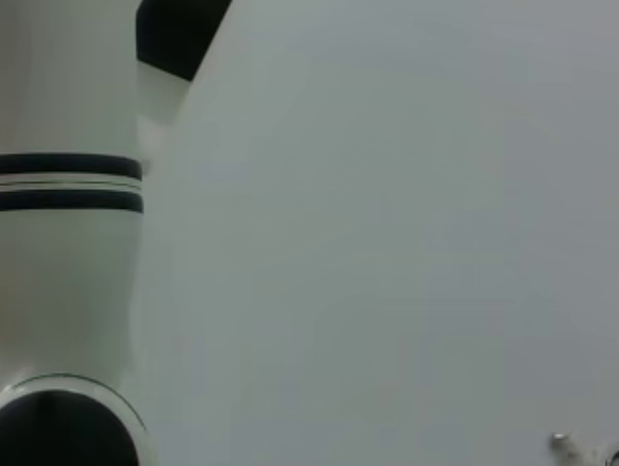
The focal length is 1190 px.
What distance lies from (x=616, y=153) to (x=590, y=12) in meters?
0.10

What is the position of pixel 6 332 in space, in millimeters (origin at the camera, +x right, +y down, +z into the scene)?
(-107, 35, 417)

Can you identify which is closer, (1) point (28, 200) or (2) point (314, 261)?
(1) point (28, 200)

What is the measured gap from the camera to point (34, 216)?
0.40m

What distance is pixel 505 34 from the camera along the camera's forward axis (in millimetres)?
811

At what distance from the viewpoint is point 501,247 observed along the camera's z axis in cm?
77.2

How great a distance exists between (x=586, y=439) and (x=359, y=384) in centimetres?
14.3

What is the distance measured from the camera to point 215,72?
0.81 metres

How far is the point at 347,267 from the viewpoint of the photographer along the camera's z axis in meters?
0.77

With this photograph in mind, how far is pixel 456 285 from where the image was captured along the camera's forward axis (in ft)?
2.52

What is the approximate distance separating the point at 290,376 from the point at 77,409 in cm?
36.0

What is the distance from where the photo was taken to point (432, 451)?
0.74 m

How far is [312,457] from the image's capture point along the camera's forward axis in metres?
0.74

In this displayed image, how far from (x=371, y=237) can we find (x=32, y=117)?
401mm

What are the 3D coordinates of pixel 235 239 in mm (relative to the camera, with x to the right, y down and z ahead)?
(-48, 4, 780)

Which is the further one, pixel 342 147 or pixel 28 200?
pixel 342 147

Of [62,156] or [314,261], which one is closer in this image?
[62,156]

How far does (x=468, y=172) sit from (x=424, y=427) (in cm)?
16.9

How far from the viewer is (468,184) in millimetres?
784

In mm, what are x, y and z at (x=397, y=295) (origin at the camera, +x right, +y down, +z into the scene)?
(56, 40, 766)
